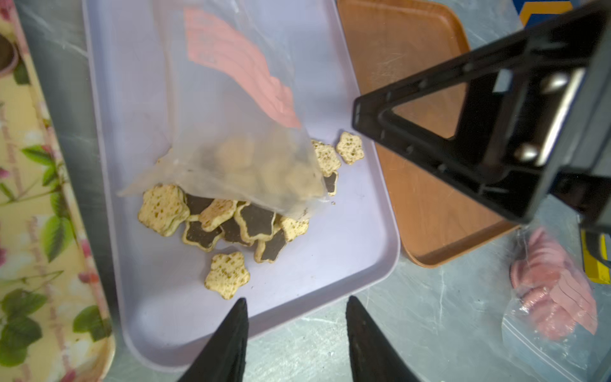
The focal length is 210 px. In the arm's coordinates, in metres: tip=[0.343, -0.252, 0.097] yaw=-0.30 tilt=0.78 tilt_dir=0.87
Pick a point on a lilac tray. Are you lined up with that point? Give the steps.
Lilac tray: pixel (344, 256)
Going straight down, the gripper lands at: (262, 279)
Gap right in the picture ~ 0.075 m
Gap up in the picture ~ 0.015 m
Picture right, in the arm's axes = (cos(yaw), sin(yaw)) = (cos(-0.30), sin(-0.30)) = (0.955, -0.296)
Picture up, in the arm's axes = (-sin(yaw), cos(yaw)) = (0.296, 0.955)
Move = gap right * picture right + gap up * picture up = 0.075 * (0.955, -0.296) + 0.015 * (0.296, 0.955) = (0.076, -0.008) m
Goal = tip + move = (0.343, -0.252) + (0.076, -0.008) = (0.419, -0.260) m
Length of the move = sqrt(0.076**2 + (-0.008)**2) = 0.076 m
Lined up (within 0.02 m)? 0.076 >= 0.02, so no
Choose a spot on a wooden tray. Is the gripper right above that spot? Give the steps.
Wooden tray: pixel (404, 36)
Going straight down, the gripper lands at: (262, 279)
Gap right in the picture ~ 0.177 m
Gap up in the picture ~ 0.276 m
Picture right, in the arm's axes = (cos(yaw), sin(yaw)) = (cos(-0.30), sin(-0.30)) = (0.955, -0.296)
Picture up, in the arm's axes = (-sin(yaw), cos(yaw)) = (0.296, 0.955)
Move = gap right * picture right + gap up * picture up = 0.177 * (0.955, -0.296) + 0.276 * (0.296, 0.955) = (0.251, 0.211) m
Goal = tip + move = (0.343, -0.252) + (0.251, 0.211) = (0.594, -0.041) m
Length of the move = sqrt(0.251**2 + 0.211**2) = 0.328 m
Lined up (within 0.02 m)? 0.328 >= 0.02, so no
